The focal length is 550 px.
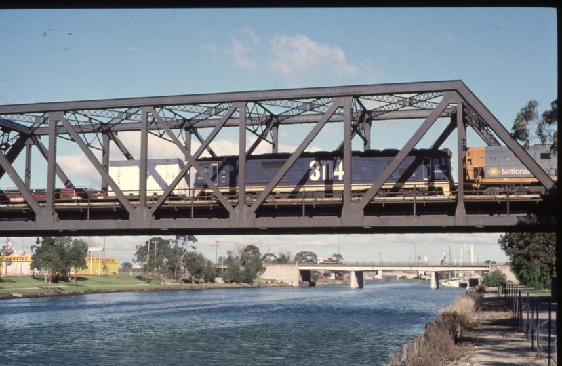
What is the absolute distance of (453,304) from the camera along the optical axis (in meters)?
64.2

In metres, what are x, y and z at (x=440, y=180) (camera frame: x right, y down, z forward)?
(12.81, -0.19, 44.25)

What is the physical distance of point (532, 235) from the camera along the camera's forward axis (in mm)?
61344

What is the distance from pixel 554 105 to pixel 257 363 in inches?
1167

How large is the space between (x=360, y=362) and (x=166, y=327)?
89.2ft

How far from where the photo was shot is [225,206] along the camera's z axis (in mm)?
31500

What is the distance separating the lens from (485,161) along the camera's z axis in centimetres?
4438

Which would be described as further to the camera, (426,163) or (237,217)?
(426,163)

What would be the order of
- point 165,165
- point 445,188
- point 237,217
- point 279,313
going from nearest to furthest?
point 237,217
point 445,188
point 165,165
point 279,313

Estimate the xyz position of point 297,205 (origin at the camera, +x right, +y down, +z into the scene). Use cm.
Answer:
(103, 138, 3353)

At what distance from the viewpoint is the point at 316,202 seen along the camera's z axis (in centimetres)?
3300

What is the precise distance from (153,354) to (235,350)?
6.03m

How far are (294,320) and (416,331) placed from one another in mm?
15690

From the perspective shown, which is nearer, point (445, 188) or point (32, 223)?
point (32, 223)

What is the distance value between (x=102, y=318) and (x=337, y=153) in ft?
119

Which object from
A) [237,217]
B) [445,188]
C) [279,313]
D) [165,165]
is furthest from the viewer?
[279,313]

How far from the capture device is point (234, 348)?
4247 centimetres

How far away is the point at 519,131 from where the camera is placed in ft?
176

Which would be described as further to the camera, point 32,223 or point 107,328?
point 107,328

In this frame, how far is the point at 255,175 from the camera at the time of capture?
48.6 meters

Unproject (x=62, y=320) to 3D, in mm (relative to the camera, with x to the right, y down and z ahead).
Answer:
(-24507, 15412, 61781)

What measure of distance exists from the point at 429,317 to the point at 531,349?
3773 cm

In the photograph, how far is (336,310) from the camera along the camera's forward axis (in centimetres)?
7794
